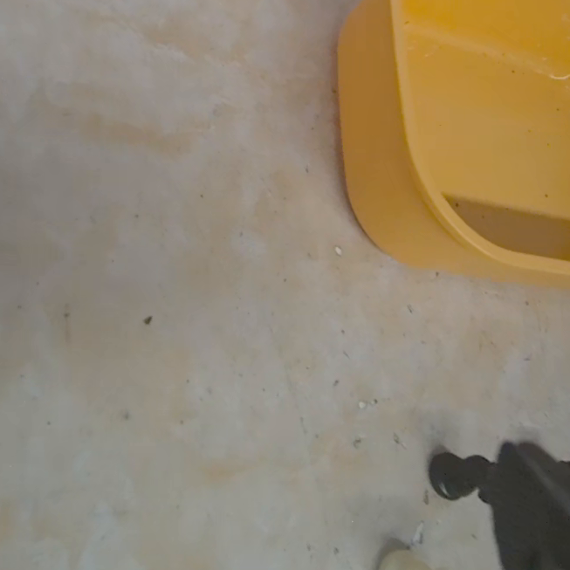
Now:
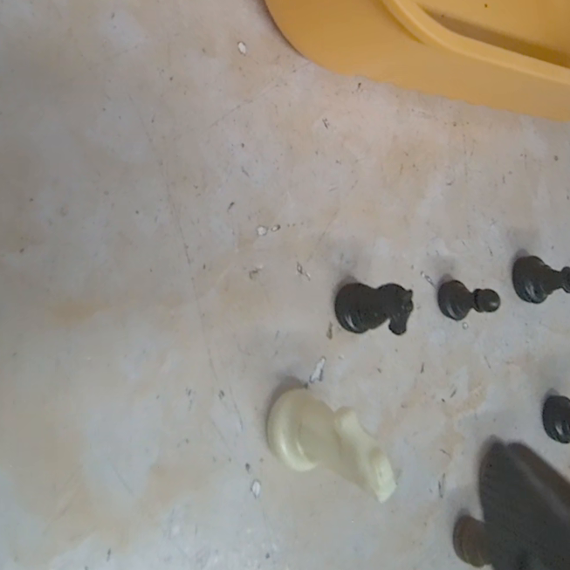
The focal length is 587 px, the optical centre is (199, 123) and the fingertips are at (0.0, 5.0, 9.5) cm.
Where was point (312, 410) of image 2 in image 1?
out of view
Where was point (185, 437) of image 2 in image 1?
out of view
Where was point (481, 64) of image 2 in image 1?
[533, 271]
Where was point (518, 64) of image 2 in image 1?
[564, 269]
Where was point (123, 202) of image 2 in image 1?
[253, 382]
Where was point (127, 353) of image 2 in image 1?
[259, 509]
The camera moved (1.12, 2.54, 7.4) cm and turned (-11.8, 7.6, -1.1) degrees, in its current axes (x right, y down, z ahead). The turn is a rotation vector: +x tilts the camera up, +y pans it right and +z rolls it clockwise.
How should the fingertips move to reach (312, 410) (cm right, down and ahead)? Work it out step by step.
Match in image 1: out of view, so can't triangulate
Depth ≈ 18.8 cm
Right of the camera ≈ 3.6 cm
Down from the camera ≈ 8.6 cm
Offset = (right, down, depth) − fingertips = (3.6, 8.6, 18.8) − (0.0, 5.0, 9.5) = (3.6, 3.6, 9.3) cm
Between the fingers? no
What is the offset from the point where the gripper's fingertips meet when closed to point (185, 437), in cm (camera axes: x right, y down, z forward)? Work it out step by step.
Match in image 1: out of view, so can't triangulate
Depth ≈ 18.3 cm
Right of the camera ≈ -0.4 cm
Down from the camera ≈ 9.1 cm
Offset = (right, down, depth) − fingertips = (-0.4, 9.1, 18.3) − (0.0, 5.0, 9.5) = (-0.4, 4.1, 8.8) cm
Between the fingers? no
